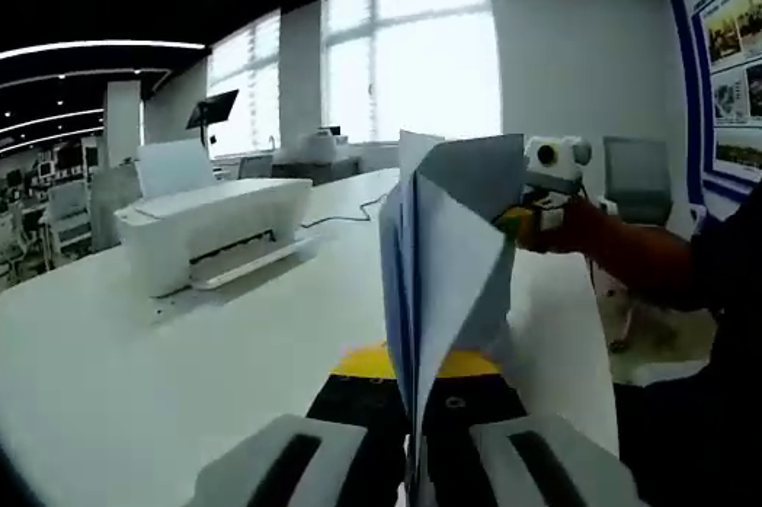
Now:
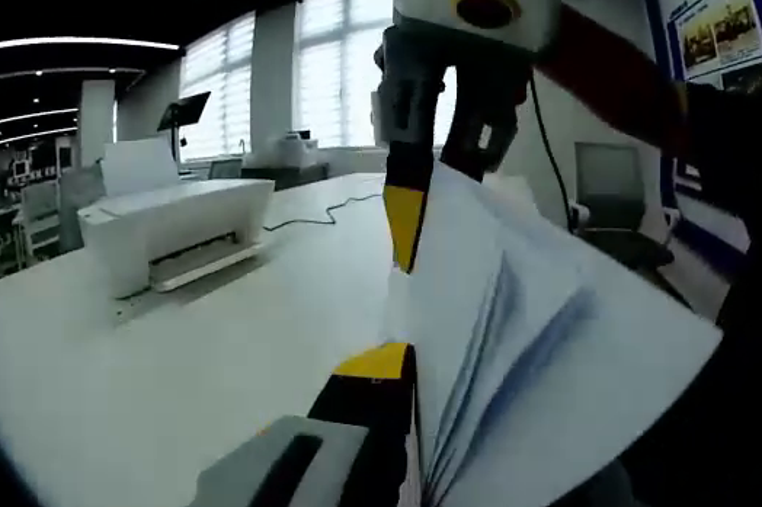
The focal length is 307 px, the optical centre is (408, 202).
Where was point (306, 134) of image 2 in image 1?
[336, 130]
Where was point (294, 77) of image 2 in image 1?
[322, 74]
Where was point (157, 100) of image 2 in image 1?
[185, 99]
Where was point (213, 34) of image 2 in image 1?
[238, 32]
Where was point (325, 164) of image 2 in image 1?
[356, 160]
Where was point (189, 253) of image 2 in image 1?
[228, 251]
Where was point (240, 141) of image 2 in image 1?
[270, 138]
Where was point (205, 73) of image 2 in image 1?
[232, 71]
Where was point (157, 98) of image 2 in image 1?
[185, 96]
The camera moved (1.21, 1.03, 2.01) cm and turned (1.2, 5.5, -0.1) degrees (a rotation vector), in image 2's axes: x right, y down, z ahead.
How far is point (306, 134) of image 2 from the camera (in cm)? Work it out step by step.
In image 1: (336, 130)
Lens distortion: small
Without the rotation = (336, 130) rotated by (-1.2, -5.5, 0.1) degrees = (305, 135)
Disparity in x = 305 - 306 = -1 px, too small to triangulate
Estimated depth ≈ 253.3 cm
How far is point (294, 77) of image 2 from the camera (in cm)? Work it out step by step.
In image 1: (322, 74)
Lens distortion: too large to triangulate
Estimated depth ≈ 274.7 cm
